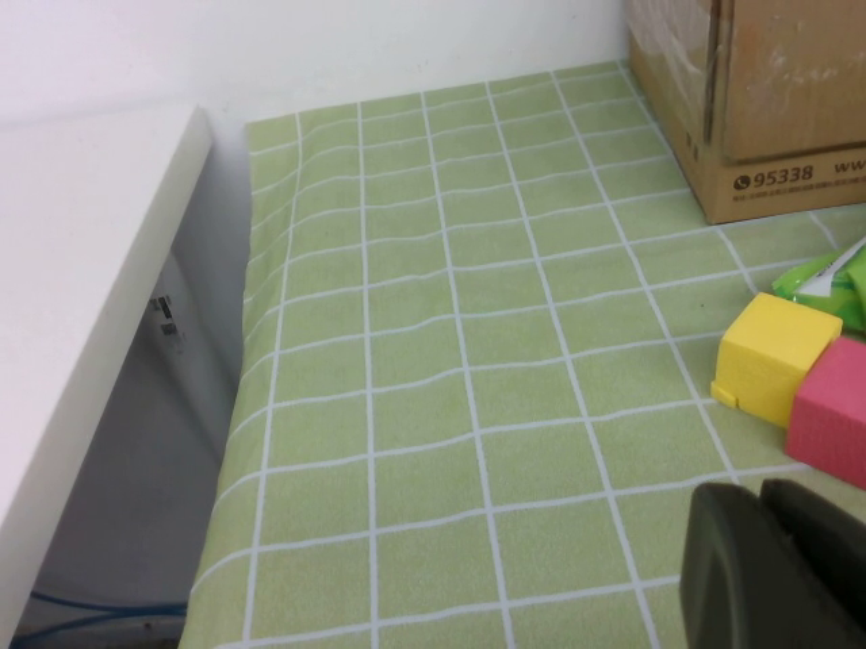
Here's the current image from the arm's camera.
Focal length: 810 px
[request] With respect to the yellow cube @ 777,338, what is the relative position of the green checked cloth @ 494,291 along the camera's left/right, up/down and forward/back axes?
[reply] 10.6 cm left / 2.6 cm up / 11.1 cm forward
[request] Is the pink cube @ 828,415 on the right-hand or left-hand side of the green checked cloth @ 494,291 in this picture?
[reply] right
[request] Does the yellow cube @ 777,338 exceed the width that fits between gripper fingers opened to 6 cm? True or false?
[reply] false
[request] The green checked cloth @ 494,291 is the goal: which vertical direction on screen gets the pink cube @ 828,415 there?
[reply] up
[request] Camera-relative depth: does the pink cube @ 828,415 move closer or farther to get to the green checked cloth @ 494,291?
[reply] farther
